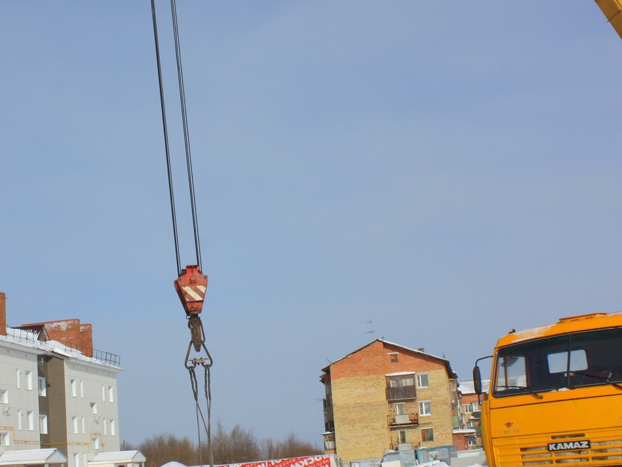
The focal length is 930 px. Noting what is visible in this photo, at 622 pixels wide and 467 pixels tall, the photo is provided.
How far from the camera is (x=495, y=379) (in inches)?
465

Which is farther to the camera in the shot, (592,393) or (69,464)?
(69,464)

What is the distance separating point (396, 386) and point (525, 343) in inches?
2546

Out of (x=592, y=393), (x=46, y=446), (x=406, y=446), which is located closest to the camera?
(x=592, y=393)

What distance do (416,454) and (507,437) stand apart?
50.3 m

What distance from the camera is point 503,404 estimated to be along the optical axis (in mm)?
11582

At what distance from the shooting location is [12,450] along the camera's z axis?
51.2m

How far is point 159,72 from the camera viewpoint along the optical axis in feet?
42.9

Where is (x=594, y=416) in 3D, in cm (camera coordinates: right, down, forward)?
(316, 207, 1090)

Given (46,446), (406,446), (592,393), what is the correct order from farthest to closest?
(406,446)
(46,446)
(592,393)

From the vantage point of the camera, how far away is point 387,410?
75448 millimetres

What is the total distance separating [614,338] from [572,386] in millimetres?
749

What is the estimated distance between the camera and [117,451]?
6461cm

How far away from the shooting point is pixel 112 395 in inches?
2672

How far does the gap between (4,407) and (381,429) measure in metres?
33.8

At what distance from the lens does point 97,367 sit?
2566 inches

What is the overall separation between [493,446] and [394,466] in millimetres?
39970

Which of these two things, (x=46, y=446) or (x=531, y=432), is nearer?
(x=531, y=432)

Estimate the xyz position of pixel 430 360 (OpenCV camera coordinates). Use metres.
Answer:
(9.51, 10.25, 76.27)

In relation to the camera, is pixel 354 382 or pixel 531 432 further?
pixel 354 382

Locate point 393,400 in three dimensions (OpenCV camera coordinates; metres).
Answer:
(6.45, 13.31, 74.95)

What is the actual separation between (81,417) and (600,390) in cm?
5510

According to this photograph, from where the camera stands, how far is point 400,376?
75370mm
